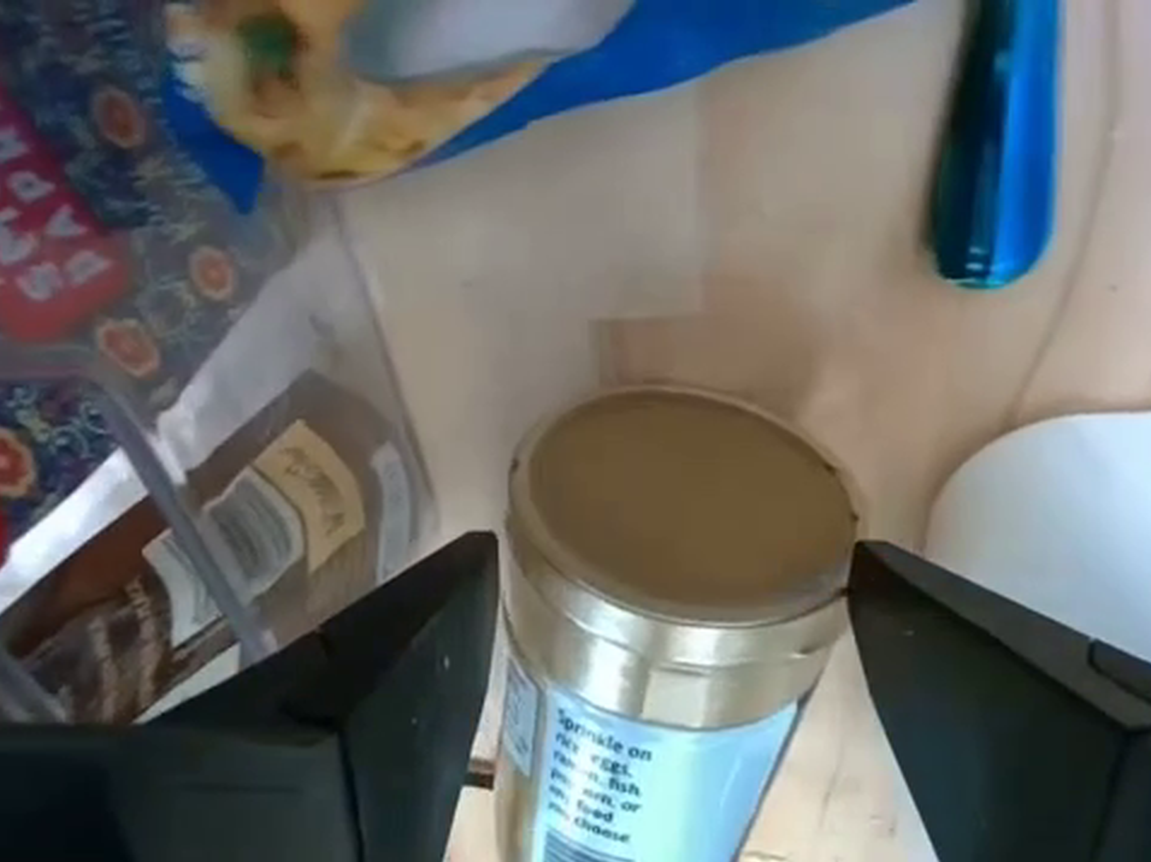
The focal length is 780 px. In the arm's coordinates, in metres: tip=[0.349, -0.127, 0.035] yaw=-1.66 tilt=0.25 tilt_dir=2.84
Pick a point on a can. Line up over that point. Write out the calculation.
Can: at (682, 506)
Spot straight below the gripper: (681, 571)
Error right in the picture ≈ 0.000 m
Error up in the picture ≈ 0.006 m
Picture right, in the arm's axes = (cos(yaw), sin(yaw)) = (cos(-1.66), sin(-1.66)) = (-0.089, -0.996)
Picture up, in the arm's axes = (-sin(yaw), cos(yaw)) = (0.996, -0.089)
Move = error right * picture right + error up * picture up = 0.000 * (-0.089, -0.996) + 0.006 * (0.996, -0.089) = (0.006, -0.001) m
Goal = tip + move = (0.349, -0.127) + (0.006, -0.001) = (0.355, -0.128) m
Length of the move = sqrt(0.006^2 + (-0.001)^2) = 0.006 m
Lined up to begin with (within 0.02 m)? 0.006 < 0.02, so yes
